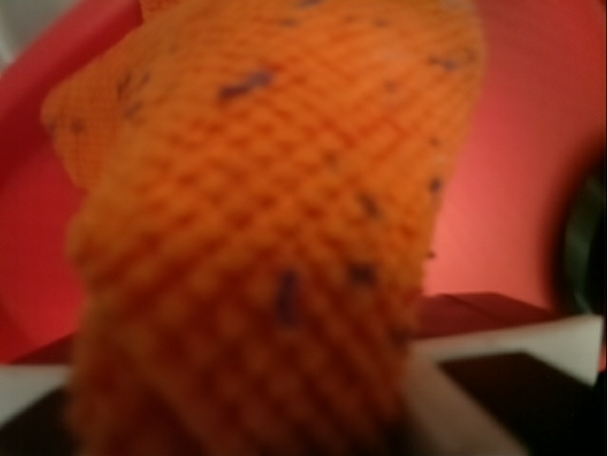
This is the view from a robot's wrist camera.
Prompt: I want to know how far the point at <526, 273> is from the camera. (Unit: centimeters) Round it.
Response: 11 centimeters

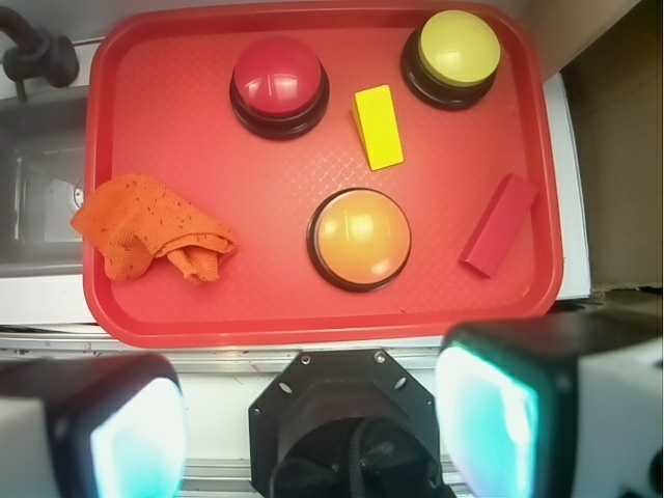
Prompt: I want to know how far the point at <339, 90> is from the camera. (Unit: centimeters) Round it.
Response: 31 centimeters

